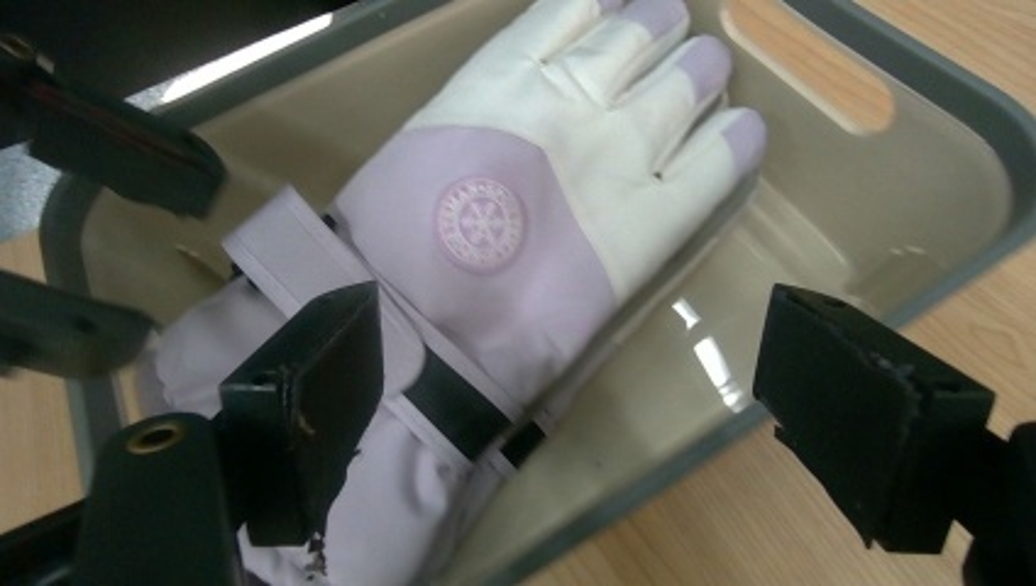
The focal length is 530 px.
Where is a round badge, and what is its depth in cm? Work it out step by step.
Location: (480, 220)
Edges: (481, 179), (481, 272)
Size in the image = 272 - 179 = 93 px
True size ≈ 2.9 cm
Depth = focal length · true size / size in the image = 530 · 2.9 / 93 = 16.5 cm
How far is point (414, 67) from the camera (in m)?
0.223
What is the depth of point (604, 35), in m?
0.197
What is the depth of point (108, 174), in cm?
13.4
